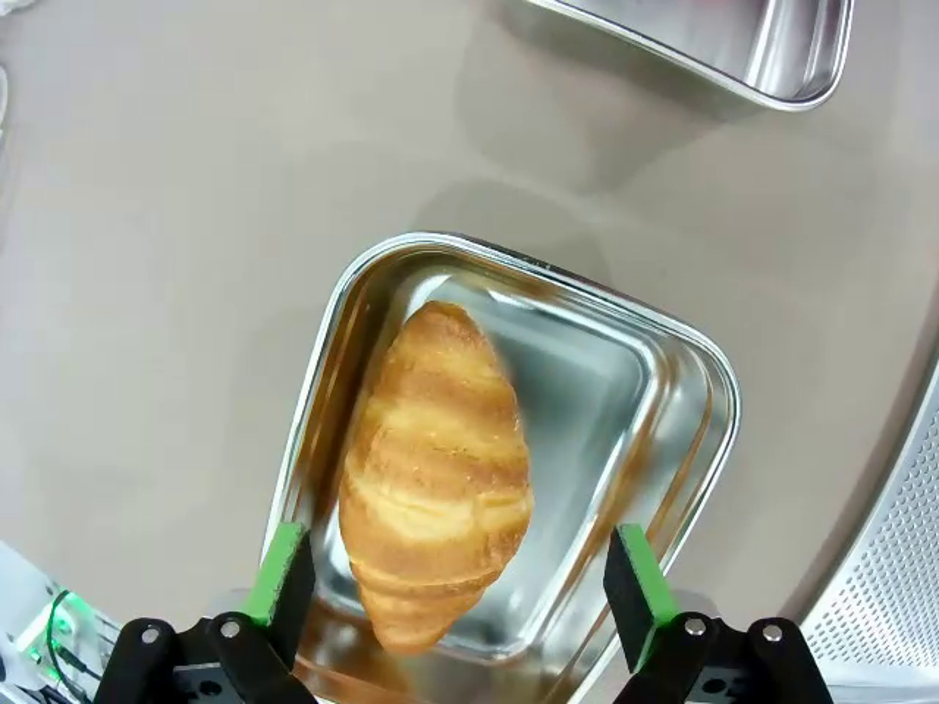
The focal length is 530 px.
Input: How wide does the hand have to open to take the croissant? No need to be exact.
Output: 7 cm
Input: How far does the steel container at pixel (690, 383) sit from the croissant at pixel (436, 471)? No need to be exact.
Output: 9 cm
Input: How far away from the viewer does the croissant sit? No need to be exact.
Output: 17 cm
